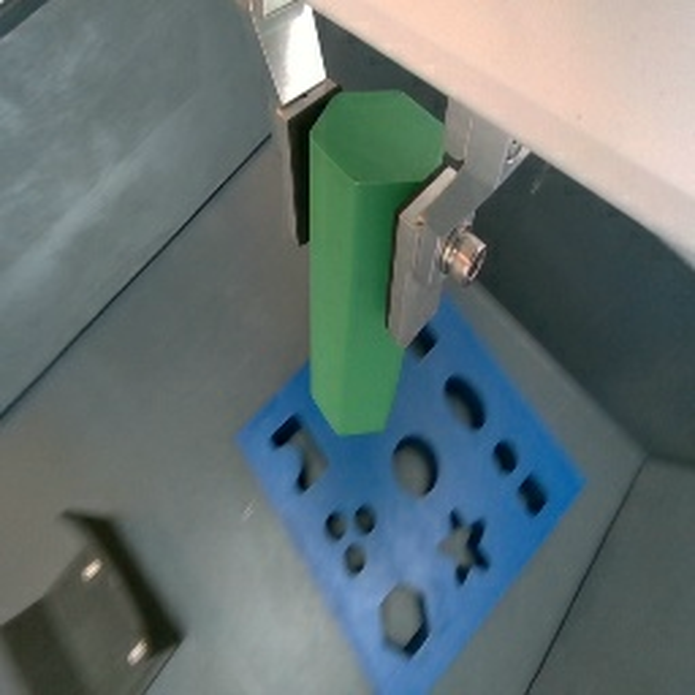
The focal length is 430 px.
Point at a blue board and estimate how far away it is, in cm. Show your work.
Pixel: (414, 533)
Opposite edges: (307, 562), (544, 430)
Span in the image = √((544 - 307)² + (562 - 430)²) = 271 px
True span ≈ 23.3 cm
Depth = focal length · true span / span in the image = 430 · 23.3 / 271 = 37.0 cm
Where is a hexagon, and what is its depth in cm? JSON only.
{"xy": [403, 614], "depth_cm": 39.7}
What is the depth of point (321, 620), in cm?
39.8
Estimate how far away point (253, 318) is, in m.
0.482
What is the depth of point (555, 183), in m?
0.373
